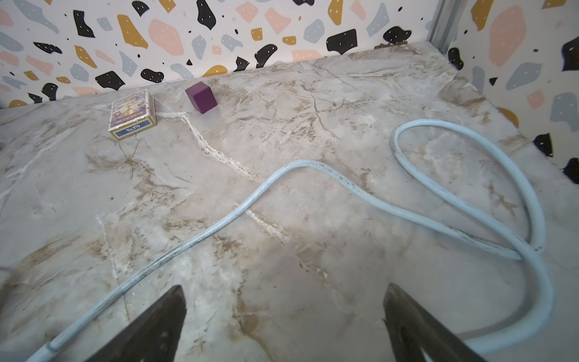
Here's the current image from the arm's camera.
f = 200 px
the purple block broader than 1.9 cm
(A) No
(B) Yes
B
